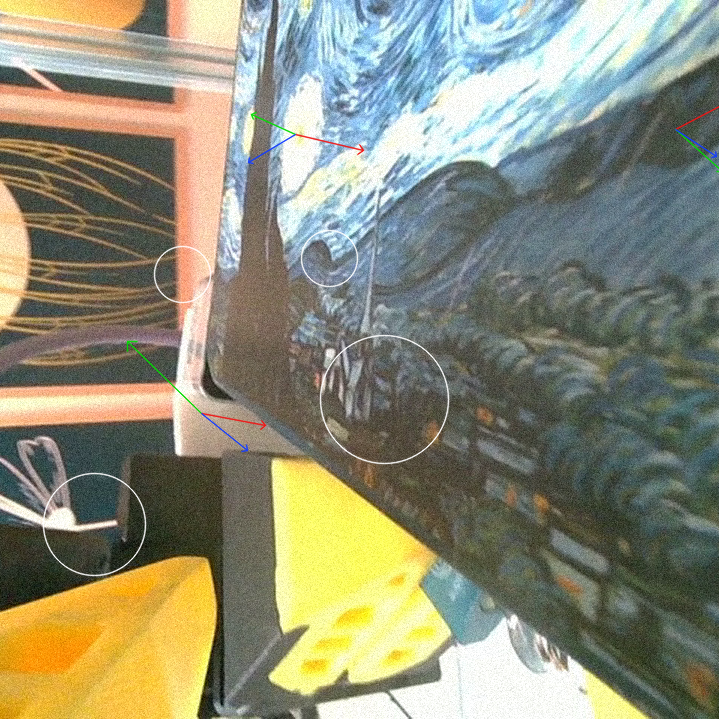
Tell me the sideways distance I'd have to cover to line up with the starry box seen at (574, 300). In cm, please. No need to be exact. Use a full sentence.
Laterally, the starry box seen at (574, 300) lies away from the gripper tips by 2 cm right.

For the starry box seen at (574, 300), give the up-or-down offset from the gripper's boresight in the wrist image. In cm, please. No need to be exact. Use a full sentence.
To line the gripper up with the starry box seen at (574, 300) in its own frame, it must move 5 cm up.

